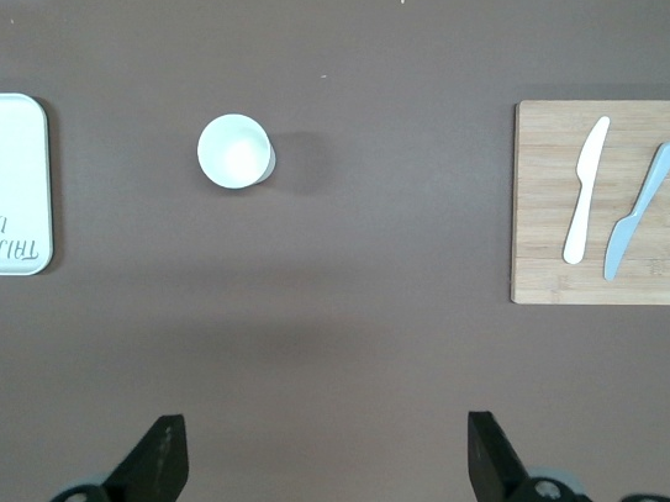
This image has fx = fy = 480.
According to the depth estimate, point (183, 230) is 23 inches from the camera.
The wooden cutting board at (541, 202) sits 22 inches from the camera.
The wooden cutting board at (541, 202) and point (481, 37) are 8 inches apart.
